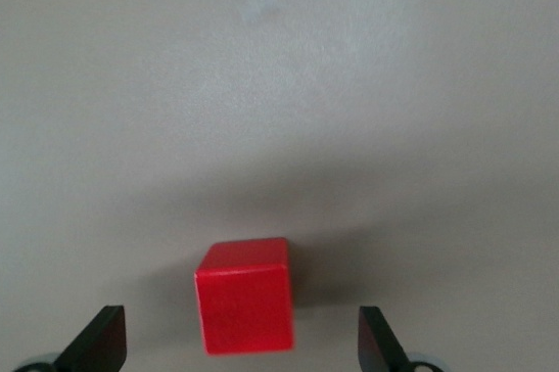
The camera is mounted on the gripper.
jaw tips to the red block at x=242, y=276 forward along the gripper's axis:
41 millimetres
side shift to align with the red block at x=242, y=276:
left: 3 millimetres
